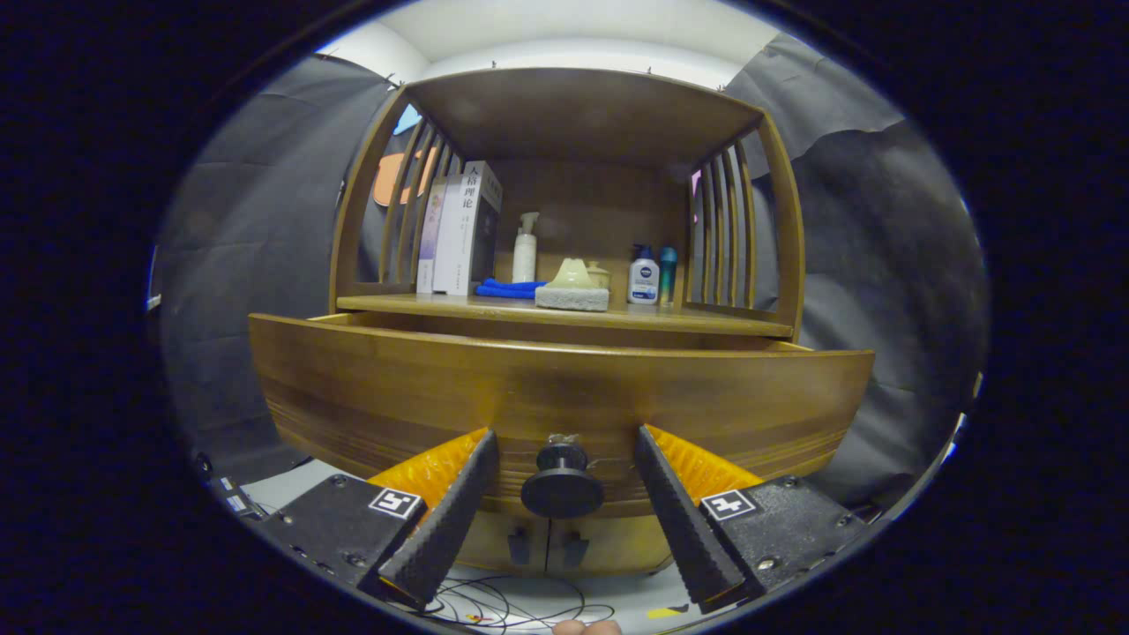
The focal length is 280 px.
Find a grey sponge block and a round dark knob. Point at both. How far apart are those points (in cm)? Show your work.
Grey sponge block: pixel (554, 298), depth ≈ 26.5 cm
Round dark knob: pixel (562, 490), depth ≈ 10.1 cm
Offset across the image ≈ 10.8 cm
Depth offset = 26.5 − 10.1 = 16.4 cm
Total distance = √(offset across the image² + depth offset²) = √(10.8² + 16.4²) = 19.6 cm
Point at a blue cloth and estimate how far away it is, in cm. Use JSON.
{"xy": [491, 287], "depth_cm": 43.7}
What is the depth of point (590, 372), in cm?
14.0
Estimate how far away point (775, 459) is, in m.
0.157
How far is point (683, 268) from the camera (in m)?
0.587
